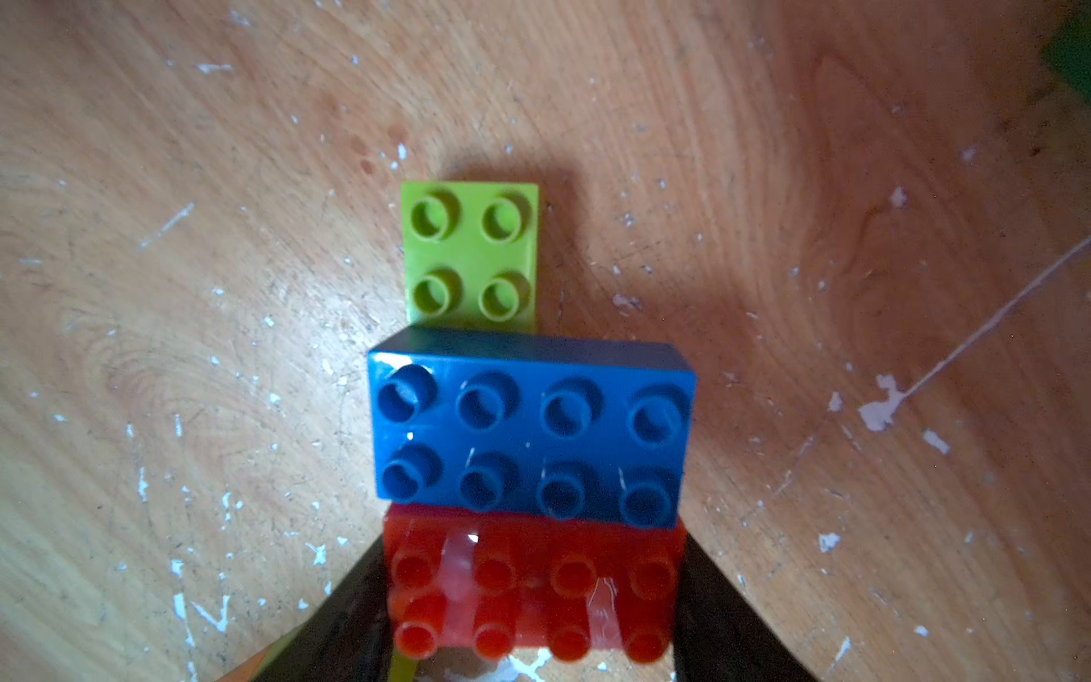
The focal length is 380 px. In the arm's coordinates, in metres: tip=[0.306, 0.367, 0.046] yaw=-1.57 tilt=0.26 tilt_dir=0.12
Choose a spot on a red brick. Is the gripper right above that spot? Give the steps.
Red brick: at (532, 590)
Going straight down, the gripper lands at: (537, 552)
Error right in the picture ≈ 0.000 m
Error up in the picture ≈ 0.004 m
Picture right, in the arm's axes = (cos(yaw), sin(yaw)) = (cos(-1.57), sin(-1.57)) = (0.001, -1.000)
Picture up, in the arm's axes = (-sin(yaw), cos(yaw)) = (1.000, 0.001)
Move = error right · picture right + error up · picture up = 0.000 · (0.001, -1.000) + 0.004 · (1.000, 0.001) = (0.004, 0.000) m
New position = tip + move = (0.306, 0.367) + (0.004, 0.000) = (0.310, 0.367) m
Distance to move = √(0.004² + 0.000²) = 0.004 m
Lined up (within 0.02 m)? 0.004 < 0.02, so yes
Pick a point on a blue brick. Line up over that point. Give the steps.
Blue brick: at (532, 426)
Going straight down, the gripper lands at: (537, 552)
Error right in the picture ≈ 0.000 m
Error up in the picture ≈ 0.037 m
Picture right, in the arm's axes = (cos(yaw), sin(yaw)) = (cos(-1.57), sin(-1.57)) = (0.001, -1.000)
Picture up, in the arm's axes = (-sin(yaw), cos(yaw)) = (1.000, 0.001)
Move = error right · picture right + error up · picture up = 0.000 · (0.001, -1.000) + 0.037 · (1.000, 0.001) = (0.037, 0.000) m
New position = tip + move = (0.306, 0.367) + (0.037, 0.000) = (0.343, 0.367) m
Distance to move = √(0.037² + 0.000²) = 0.037 m
Already lined up (within 0.02 m)? 0.037 ≥ 0.02, so no
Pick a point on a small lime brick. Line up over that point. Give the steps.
Small lime brick: at (470, 253)
Going straight down, the gripper lands at: (537, 552)
Error right in the picture ≈ -0.016 m
Error up in the picture ≈ 0.068 m
Picture right, in the arm's axes = (cos(yaw), sin(yaw)) = (cos(-1.57), sin(-1.57)) = (0.001, -1.000)
Picture up, in the arm's axes = (-sin(yaw), cos(yaw)) = (1.000, 0.001)
Move = error right · picture right + error up · picture up = -0.016 · (0.001, -1.000) + 0.068 · (1.000, 0.001) = (0.068, 0.016) m
New position = tip + move = (0.306, 0.367) + (0.068, 0.016) = (0.374, 0.383) m
Distance to move = √(0.068² + 0.016²) = 0.070 m
Already lined up (within 0.02 m)? 0.070 ≥ 0.02, so no
